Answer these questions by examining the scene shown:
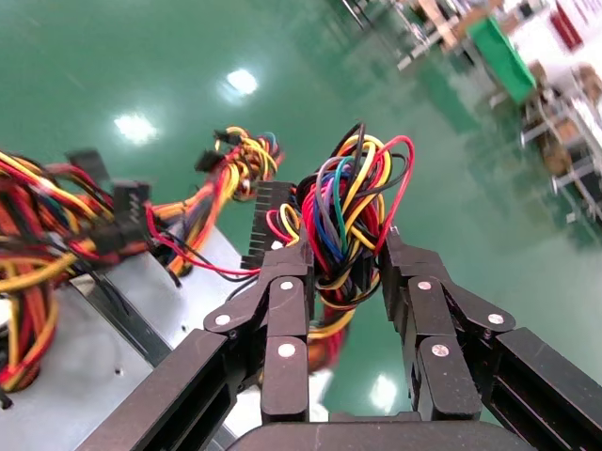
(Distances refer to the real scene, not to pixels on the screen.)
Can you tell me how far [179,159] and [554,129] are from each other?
5.420 m

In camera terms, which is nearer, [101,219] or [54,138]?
[101,219]

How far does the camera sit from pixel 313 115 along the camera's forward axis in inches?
94.92

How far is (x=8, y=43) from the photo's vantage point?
1.338m

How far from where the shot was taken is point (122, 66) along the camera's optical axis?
1.611 metres

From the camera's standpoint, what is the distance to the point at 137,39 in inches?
67.88

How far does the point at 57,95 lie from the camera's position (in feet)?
4.524

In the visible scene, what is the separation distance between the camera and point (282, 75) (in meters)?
2.369

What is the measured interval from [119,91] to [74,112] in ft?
0.699

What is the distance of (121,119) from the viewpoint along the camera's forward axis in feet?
4.939

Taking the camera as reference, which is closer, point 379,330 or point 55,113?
point 55,113

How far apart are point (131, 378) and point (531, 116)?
645.3cm

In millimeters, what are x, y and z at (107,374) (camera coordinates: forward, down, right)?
(209, 75, -97)

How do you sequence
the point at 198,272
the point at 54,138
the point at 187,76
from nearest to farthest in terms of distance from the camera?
1. the point at 198,272
2. the point at 54,138
3. the point at 187,76

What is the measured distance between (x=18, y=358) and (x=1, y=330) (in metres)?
0.030

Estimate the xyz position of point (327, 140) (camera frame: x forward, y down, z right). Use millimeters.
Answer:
(2409, -499, 160)

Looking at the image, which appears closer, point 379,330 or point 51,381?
point 51,381

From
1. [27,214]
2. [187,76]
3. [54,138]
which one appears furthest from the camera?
[187,76]

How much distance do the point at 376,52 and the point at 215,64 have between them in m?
1.992

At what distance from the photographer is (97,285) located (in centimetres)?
22.1

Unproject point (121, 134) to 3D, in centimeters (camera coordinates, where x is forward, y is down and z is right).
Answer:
(148.0, -32.1, -63.2)

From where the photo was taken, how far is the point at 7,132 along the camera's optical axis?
122.0cm

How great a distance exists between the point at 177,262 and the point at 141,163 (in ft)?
4.424
